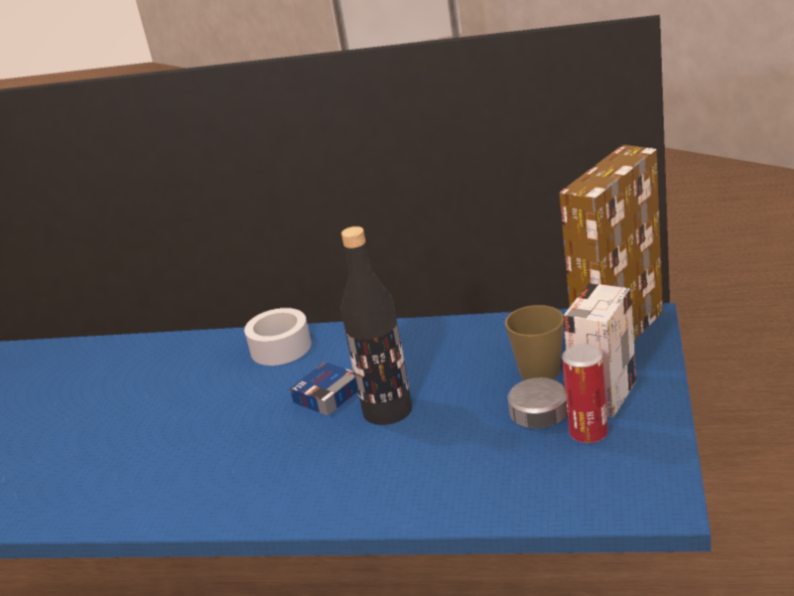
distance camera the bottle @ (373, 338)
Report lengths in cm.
148

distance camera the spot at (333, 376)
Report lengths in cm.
163

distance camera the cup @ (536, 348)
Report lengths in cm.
154

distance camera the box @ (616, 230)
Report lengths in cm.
152

